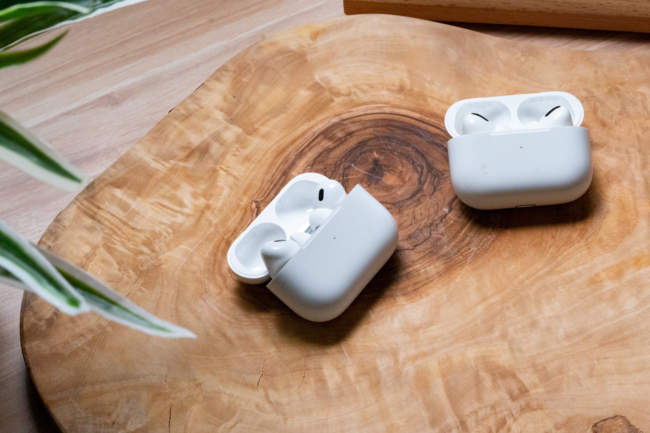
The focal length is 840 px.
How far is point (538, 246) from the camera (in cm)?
36.1
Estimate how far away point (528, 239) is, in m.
0.36
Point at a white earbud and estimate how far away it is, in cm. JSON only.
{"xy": [553, 119], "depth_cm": 36.4}
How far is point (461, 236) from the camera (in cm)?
36.3
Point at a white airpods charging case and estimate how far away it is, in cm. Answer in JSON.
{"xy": [321, 252], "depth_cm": 33.6}
